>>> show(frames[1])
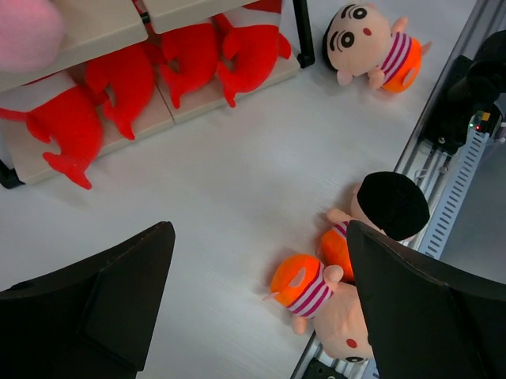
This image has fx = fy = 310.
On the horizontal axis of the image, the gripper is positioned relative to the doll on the left.
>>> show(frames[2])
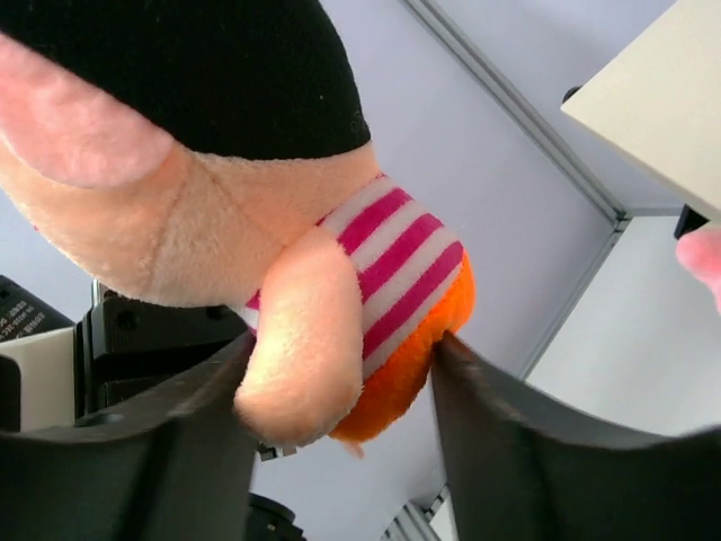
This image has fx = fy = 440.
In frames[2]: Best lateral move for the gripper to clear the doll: right.
